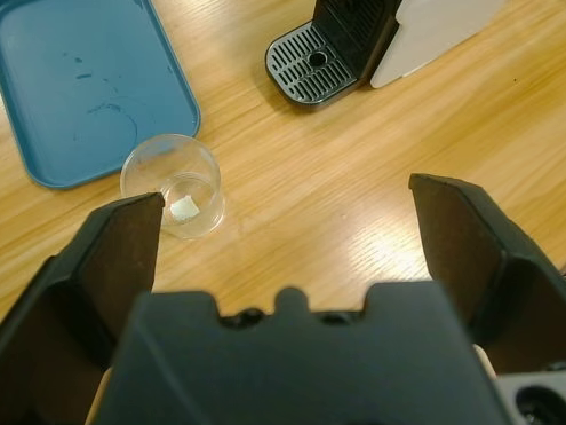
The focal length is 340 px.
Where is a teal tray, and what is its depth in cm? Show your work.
Location: (80, 65)
Edge pixels: (4, 100), (170, 42)
Size in the image = √((170 − 4)² + (100 − 42)²) = 176 px
Physical size ≈ 17.4 cm
Distance from the camera = focal length × physical size ÷ size in the image = 340 × 17.4 ÷ 176 = 33.6 cm
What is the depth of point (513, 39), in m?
0.415
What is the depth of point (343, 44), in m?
0.341
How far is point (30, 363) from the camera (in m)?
0.066
